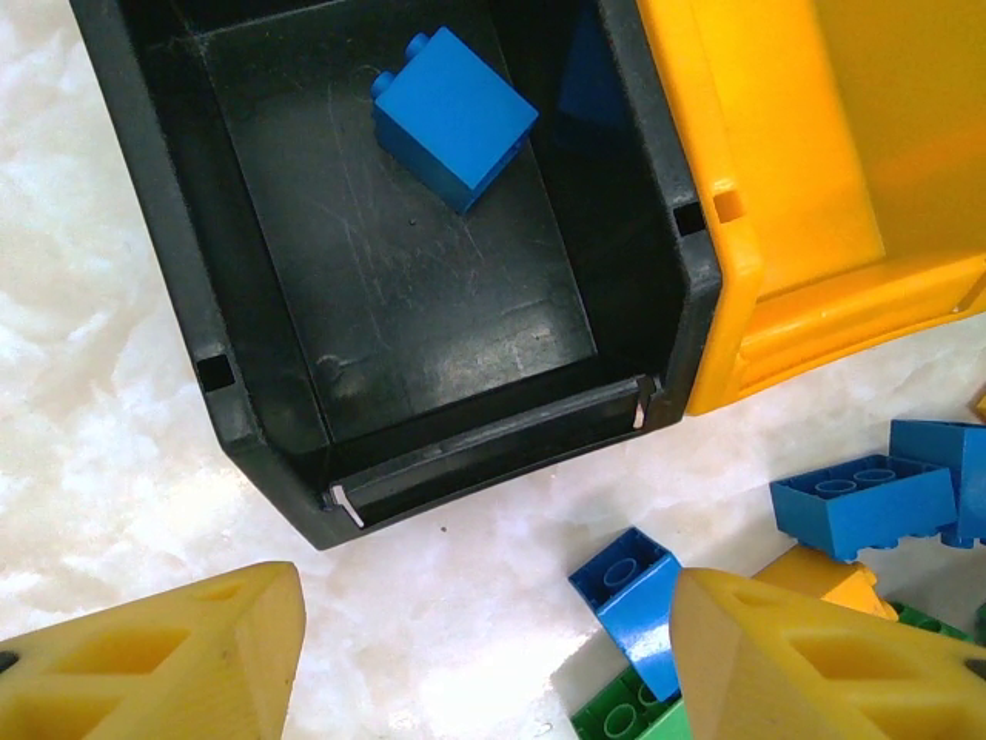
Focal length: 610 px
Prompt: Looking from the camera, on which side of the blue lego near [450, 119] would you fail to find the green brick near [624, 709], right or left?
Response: left

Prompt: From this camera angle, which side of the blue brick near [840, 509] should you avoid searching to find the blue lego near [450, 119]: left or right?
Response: right

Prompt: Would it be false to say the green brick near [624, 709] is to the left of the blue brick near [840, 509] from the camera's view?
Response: no

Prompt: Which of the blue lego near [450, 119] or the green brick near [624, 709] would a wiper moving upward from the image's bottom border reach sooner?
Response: the green brick

